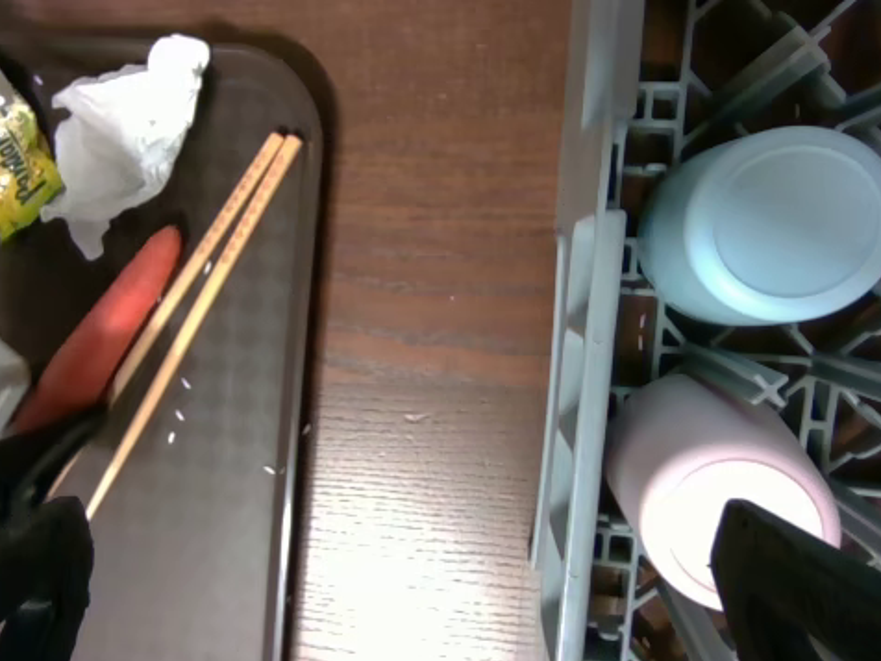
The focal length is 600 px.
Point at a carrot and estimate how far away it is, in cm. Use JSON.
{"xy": [76, 376], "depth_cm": 29.9}
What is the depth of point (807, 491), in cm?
17.7
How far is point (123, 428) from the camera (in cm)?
32.9
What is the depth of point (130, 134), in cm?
29.1
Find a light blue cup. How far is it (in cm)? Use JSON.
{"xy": [776, 215], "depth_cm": 17.1}
